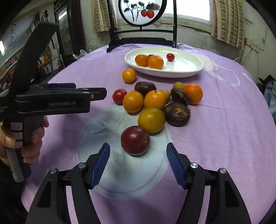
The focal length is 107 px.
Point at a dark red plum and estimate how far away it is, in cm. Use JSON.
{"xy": [135, 140], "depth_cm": 12.6}
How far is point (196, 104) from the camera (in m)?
0.20
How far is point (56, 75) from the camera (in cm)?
36.4
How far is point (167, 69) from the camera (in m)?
0.28
